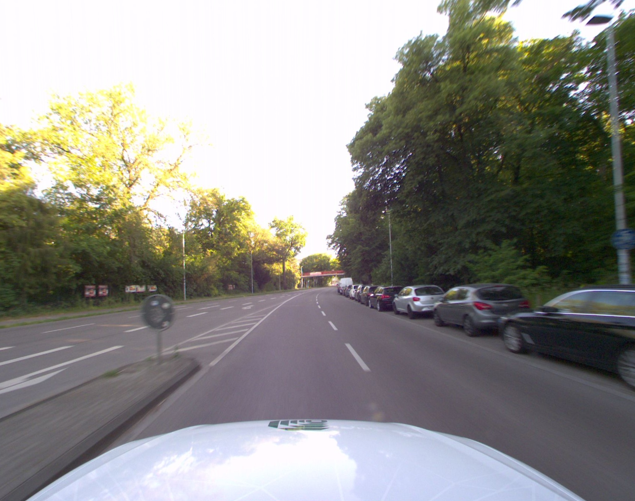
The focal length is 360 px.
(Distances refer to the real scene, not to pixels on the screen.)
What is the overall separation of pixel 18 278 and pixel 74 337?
37.0 ft

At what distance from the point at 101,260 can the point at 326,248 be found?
52.8 m

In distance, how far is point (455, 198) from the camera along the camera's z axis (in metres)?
25.1

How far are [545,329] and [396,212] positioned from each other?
66.4ft

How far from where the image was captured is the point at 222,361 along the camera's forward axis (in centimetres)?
730

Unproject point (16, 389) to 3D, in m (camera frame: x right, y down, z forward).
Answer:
(-4.81, 2.18, 5.24)

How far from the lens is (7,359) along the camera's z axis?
7664mm

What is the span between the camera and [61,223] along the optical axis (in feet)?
70.8

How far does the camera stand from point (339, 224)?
218 ft

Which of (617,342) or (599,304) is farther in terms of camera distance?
(599,304)

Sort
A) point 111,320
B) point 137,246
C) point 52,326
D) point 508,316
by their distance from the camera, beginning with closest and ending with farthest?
point 508,316, point 52,326, point 111,320, point 137,246

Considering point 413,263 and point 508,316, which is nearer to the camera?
point 508,316

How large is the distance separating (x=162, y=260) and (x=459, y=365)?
1272 inches

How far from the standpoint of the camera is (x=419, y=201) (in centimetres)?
2209

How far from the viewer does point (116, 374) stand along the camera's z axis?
5609 mm

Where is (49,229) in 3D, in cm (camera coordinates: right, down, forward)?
(-1537, -120, 1978)

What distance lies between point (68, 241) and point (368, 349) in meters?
21.6

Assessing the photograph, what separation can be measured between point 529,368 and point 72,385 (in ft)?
25.7

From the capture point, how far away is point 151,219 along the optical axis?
37438 mm

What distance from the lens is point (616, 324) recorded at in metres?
5.56

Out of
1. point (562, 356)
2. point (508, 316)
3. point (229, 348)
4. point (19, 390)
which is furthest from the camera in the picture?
point (229, 348)

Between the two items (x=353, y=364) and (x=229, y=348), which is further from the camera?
(x=229, y=348)

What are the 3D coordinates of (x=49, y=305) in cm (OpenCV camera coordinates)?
(-1889, 381, 2375)
